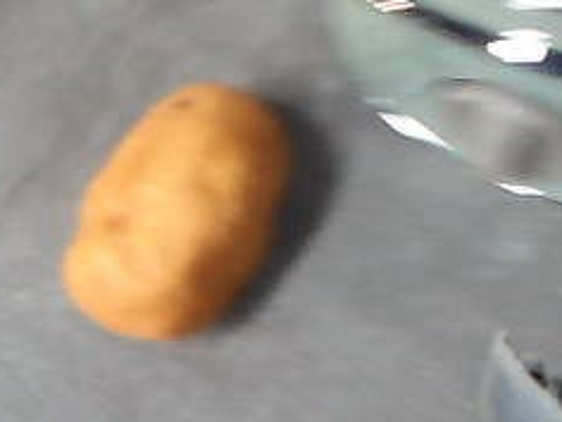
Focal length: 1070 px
<question>Is the orange-brown potato located at 179,206 more than 4 cm wide, edge to edge?
a: Yes b: No</question>
<answer>a</answer>
<question>what length is the orange-brown potato located at 179,206
a: 18.1 cm b: 2.4 cm c: 4.7 cm d: 9.2 cm</question>
<answer>d</answer>
<question>Find the distance between the orange-brown potato located at 179,206 and the camera.
a: 33.9 cm b: 53.6 cm</question>
<answer>a</answer>
